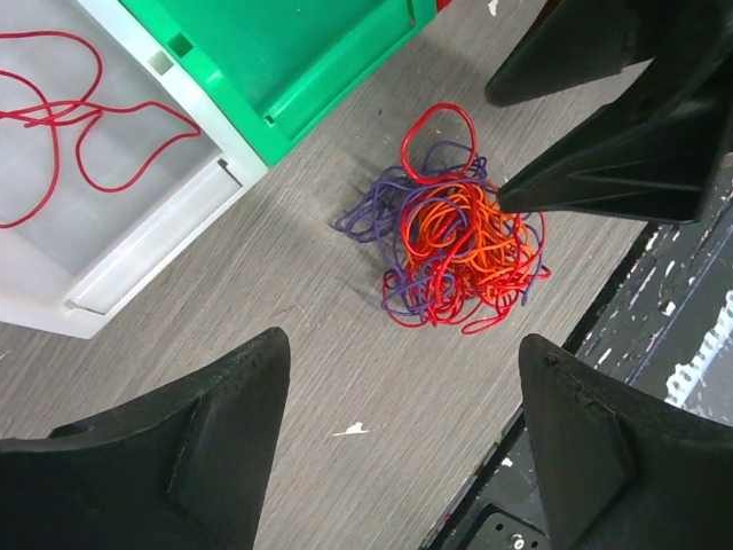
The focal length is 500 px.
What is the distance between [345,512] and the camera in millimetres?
338

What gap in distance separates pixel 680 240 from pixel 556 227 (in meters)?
0.12

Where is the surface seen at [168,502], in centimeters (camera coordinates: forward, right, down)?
(7.7, -3.0, 3.5)

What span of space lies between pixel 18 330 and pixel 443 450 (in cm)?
26.5

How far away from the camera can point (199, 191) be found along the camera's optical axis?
0.24 meters

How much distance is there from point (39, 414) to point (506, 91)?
29.6cm

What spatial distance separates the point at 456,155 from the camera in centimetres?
30.8

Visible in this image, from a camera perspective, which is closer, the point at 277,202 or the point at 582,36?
the point at 582,36

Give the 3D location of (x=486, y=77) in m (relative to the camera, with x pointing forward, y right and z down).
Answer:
(0.303, 0.075, -0.123)

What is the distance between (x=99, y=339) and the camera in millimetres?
279

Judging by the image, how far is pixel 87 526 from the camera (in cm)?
6.2

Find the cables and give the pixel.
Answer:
(452, 241)

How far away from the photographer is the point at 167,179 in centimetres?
26.9

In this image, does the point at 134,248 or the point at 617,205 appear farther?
the point at 134,248

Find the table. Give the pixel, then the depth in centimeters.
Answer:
(304, 298), 30.2 centimeters

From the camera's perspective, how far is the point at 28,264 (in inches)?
9.28

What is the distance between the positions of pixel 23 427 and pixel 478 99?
1.042ft

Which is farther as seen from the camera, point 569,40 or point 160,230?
point 160,230

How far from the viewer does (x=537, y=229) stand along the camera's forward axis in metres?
0.33
